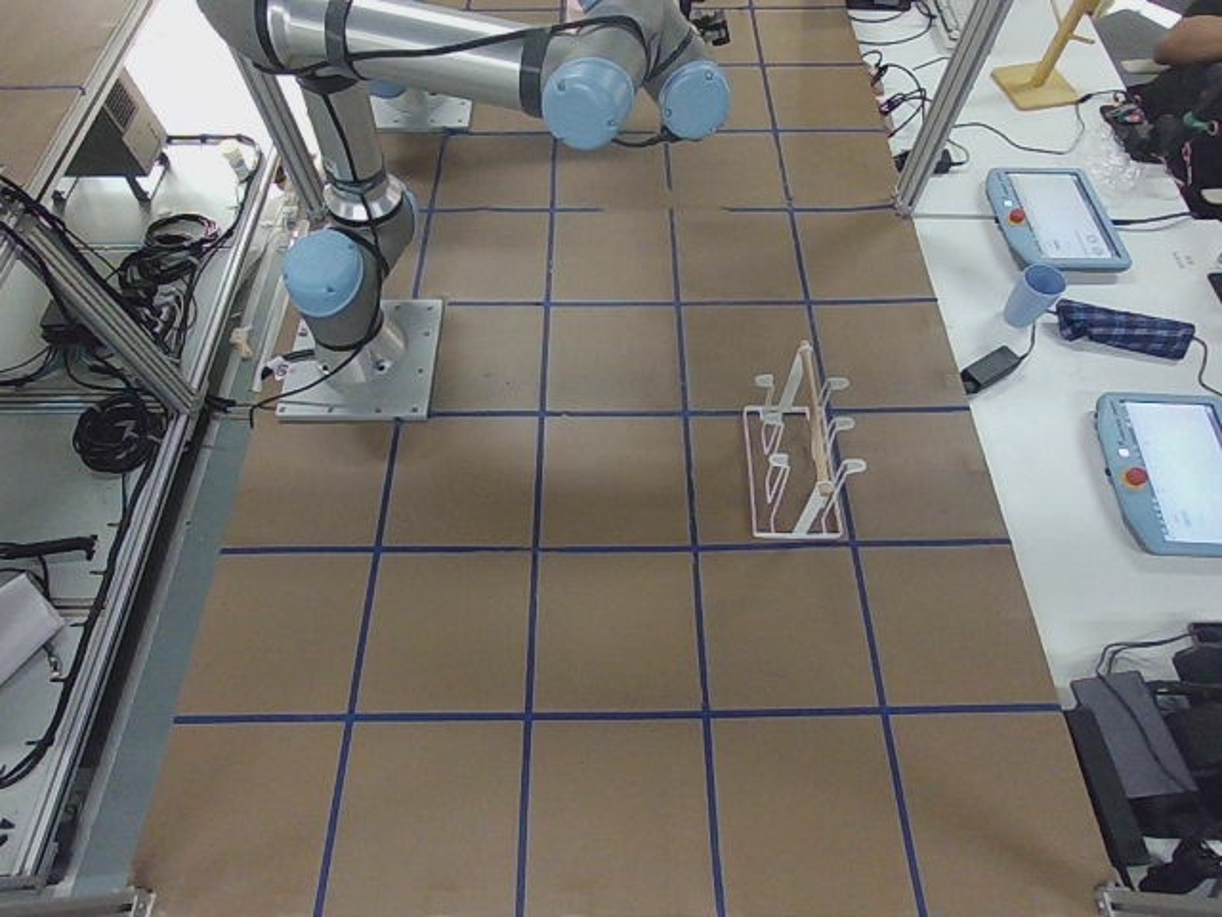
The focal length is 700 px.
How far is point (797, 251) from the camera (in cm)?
135.7
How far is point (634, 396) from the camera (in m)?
1.195
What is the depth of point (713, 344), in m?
1.251
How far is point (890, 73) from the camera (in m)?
1.732
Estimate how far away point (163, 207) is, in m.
2.348
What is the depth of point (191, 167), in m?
2.451
